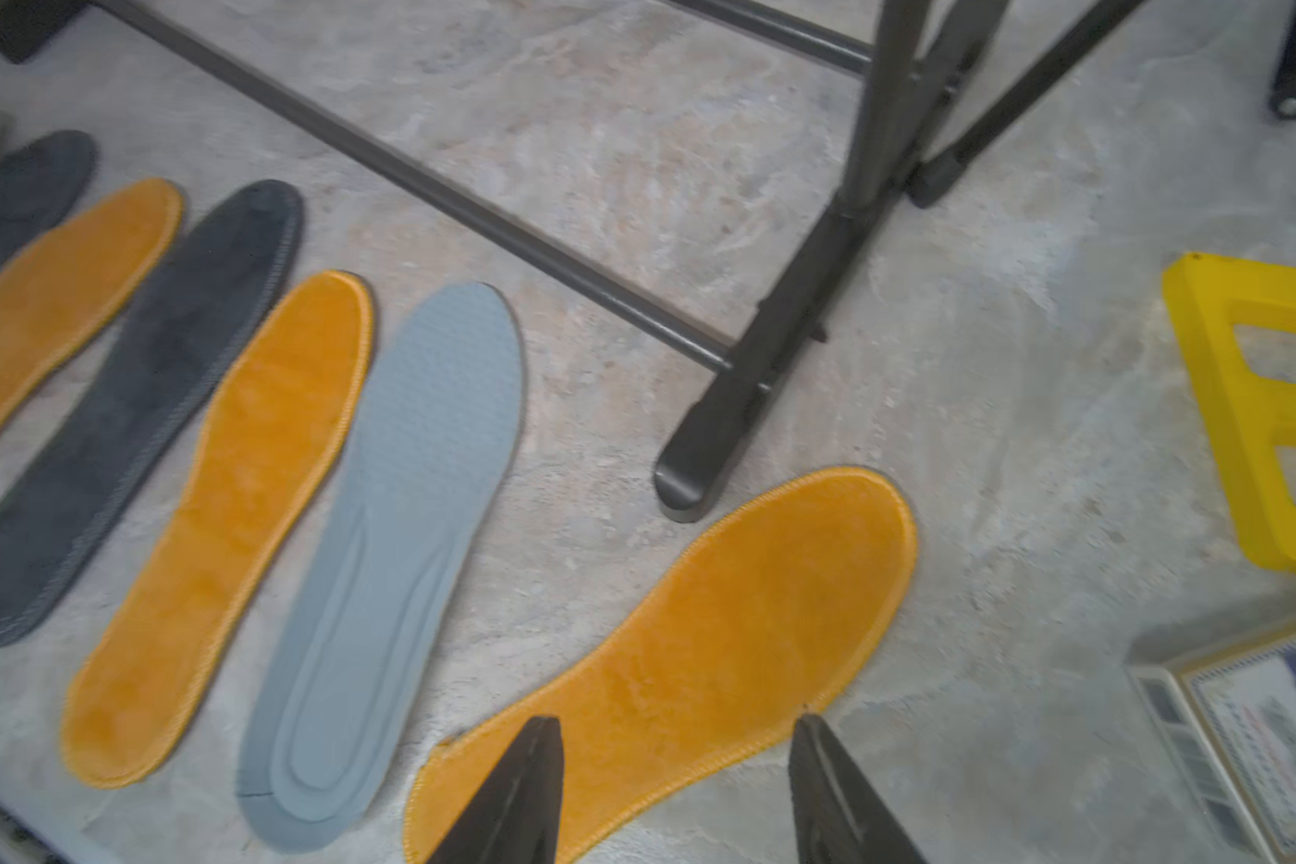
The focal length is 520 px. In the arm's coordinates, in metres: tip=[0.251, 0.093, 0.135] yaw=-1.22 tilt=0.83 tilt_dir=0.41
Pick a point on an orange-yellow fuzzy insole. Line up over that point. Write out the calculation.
Orange-yellow fuzzy insole: at (746, 640)
Where the gripper would land: (691, 693)
Gap right in the image ~ 0.023 m
Gap up in the image ~ 0.019 m
Image right, in the arm's axes = (cos(yaw), sin(yaw)) = (cos(-1.22), sin(-1.22)) = (0.344, -0.939)
Image up, in the arm's axes = (-sin(yaw), cos(yaw)) = (0.939, 0.344)
Move = gap right * image right + gap up * image up = 0.023 * (0.344, -0.939) + 0.019 * (0.939, 0.344) = (0.026, -0.015) m
Target = tip + move = (0.251, 0.093) + (0.026, -0.015) = (0.277, 0.078) m
Length of the move = sqrt(0.026**2 + (-0.015)**2) = 0.030 m
Lined up already (within 0.02 m)? 0.030 >= 0.02, so no
